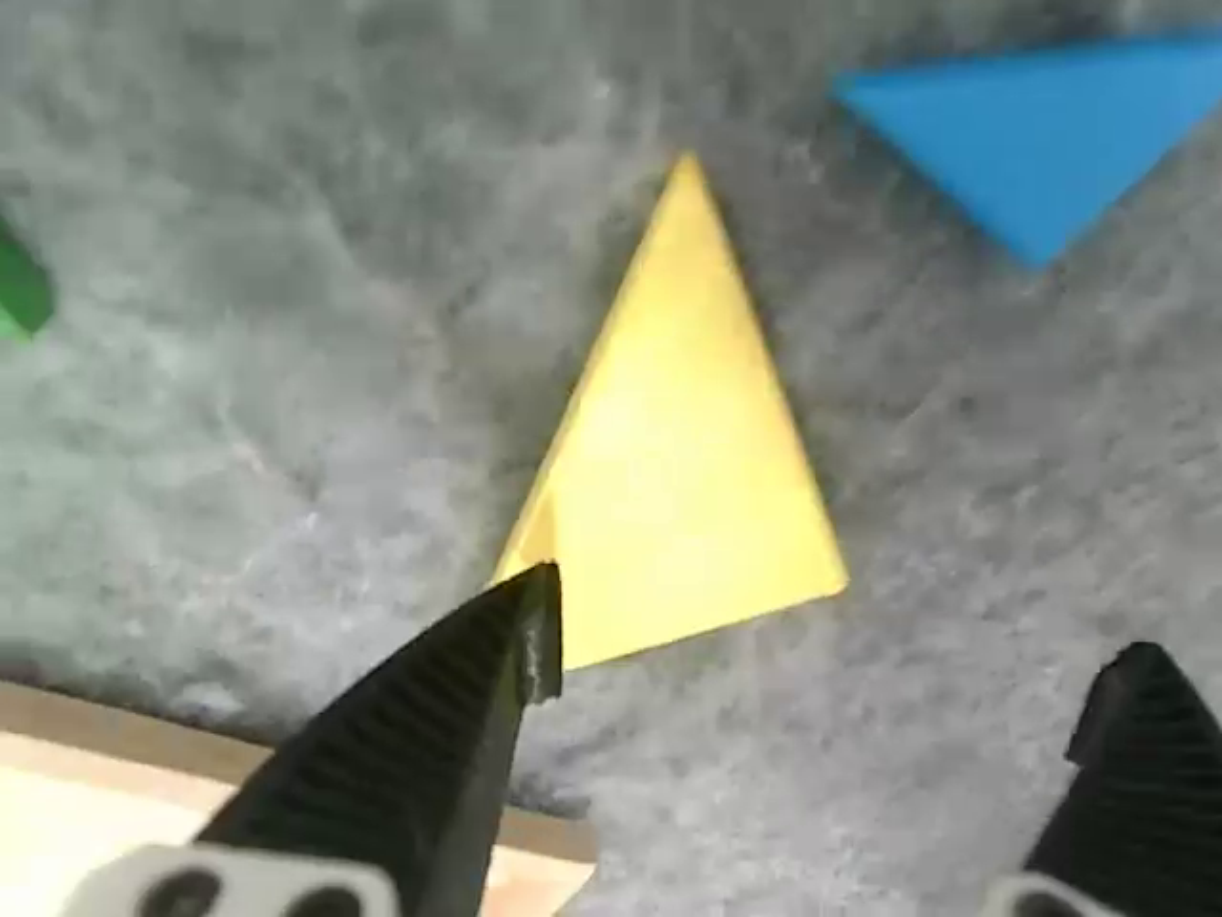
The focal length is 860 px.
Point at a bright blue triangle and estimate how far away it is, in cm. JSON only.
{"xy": [1032, 134], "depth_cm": 9.7}
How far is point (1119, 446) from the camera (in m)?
0.134
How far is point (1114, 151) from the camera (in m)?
0.099
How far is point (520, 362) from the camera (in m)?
0.118
